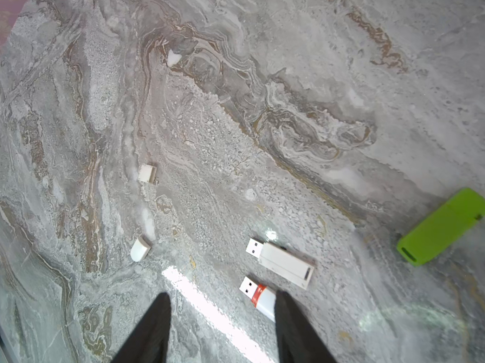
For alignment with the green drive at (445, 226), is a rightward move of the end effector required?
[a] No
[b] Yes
b
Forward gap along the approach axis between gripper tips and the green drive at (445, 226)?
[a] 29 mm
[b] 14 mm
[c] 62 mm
c
